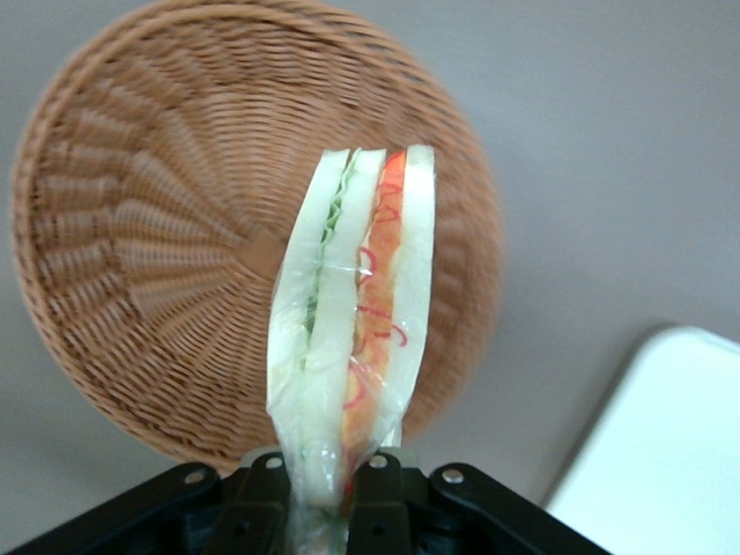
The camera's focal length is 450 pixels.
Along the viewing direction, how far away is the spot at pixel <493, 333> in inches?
12.8 in
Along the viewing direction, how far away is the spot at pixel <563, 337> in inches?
12.7 in
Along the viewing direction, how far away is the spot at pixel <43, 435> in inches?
14.4 in
